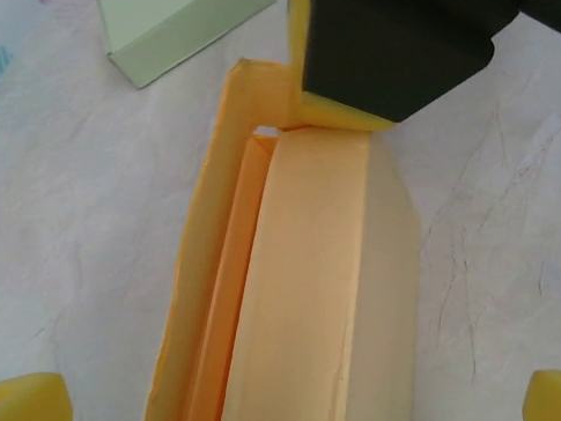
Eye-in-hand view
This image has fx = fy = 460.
Q: what depth is the spot at x=422, y=370 at
A: 0.215 metres
Q: what depth is the green box at x=185, y=10 at
A: 0.377 metres
Q: what depth is the spot at x=148, y=1 at
A: 0.401 metres
